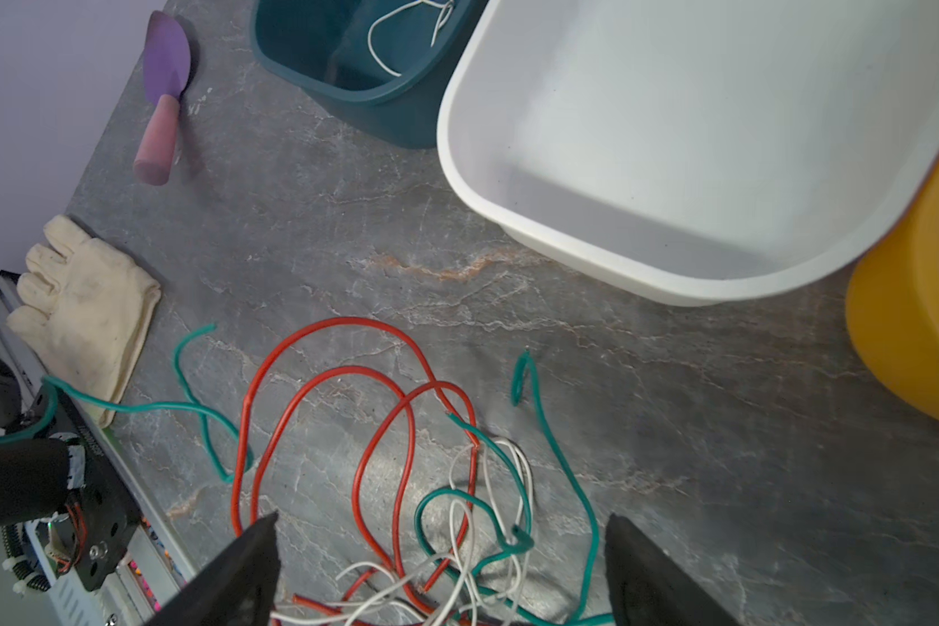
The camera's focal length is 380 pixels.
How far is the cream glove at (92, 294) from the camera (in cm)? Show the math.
True size ≈ 14.3 cm
Edges: (48, 371), (118, 250)
Size in the image = √((118 − 48)² + (371 − 250)²) = 140 px
Depth = focal length × true size / size in the image = 380 × 14.3 / 140 = 38.8 cm
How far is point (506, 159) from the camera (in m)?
0.218
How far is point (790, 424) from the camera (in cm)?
15.8
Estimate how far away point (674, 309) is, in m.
0.182
